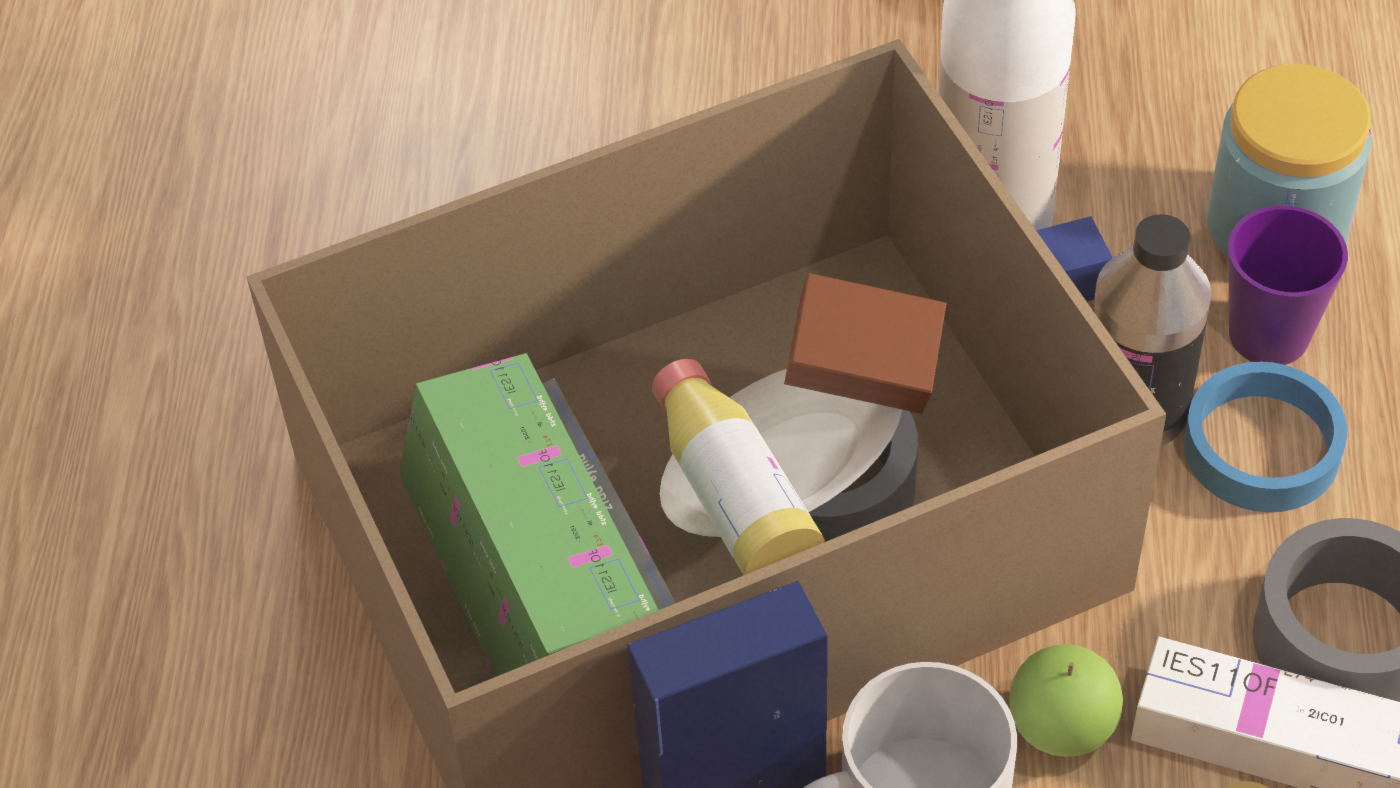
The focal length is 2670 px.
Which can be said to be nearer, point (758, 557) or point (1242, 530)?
point (758, 557)

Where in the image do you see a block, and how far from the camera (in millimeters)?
(865, 343), 1430 millimeters

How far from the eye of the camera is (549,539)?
1359 mm

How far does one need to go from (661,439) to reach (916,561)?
252 millimetres

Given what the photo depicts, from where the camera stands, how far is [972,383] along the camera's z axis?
1603 millimetres

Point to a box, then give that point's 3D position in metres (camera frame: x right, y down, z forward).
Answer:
[515,515], at (-0.094, 0.062, 1.363)

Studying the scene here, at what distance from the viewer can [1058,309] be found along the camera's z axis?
1450mm

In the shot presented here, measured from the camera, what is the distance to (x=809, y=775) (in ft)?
4.636

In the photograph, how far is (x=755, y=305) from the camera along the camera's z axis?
64.74 inches

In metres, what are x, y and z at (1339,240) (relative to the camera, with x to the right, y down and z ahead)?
(0.374, -0.090, 1.560)

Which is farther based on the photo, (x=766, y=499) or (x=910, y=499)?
(x=910, y=499)

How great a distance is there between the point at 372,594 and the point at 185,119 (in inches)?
17.97

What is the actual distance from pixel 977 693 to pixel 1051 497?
0.110 m

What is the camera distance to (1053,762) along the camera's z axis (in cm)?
145.2

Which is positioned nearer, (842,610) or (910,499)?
(842,610)

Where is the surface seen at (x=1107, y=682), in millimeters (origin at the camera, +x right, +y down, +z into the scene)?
(217, 154, 1423)

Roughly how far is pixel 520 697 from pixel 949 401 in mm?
398

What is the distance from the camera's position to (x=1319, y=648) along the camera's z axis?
4.704 ft

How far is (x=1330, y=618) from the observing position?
1501mm
